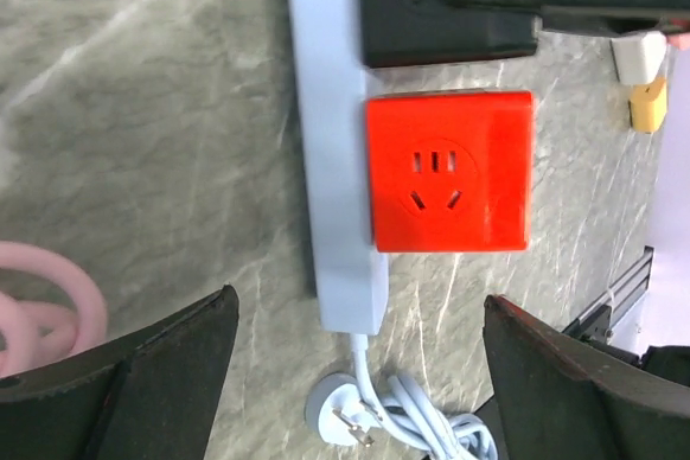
If the photo is flipped horizontally, on which side of the red cube at 449,171 would the strip appear: left or right?
=> right
Supposing the image were spun a quarter turn twice, would the red cube at 449,171 lie to the left or right of the strip?
=> left
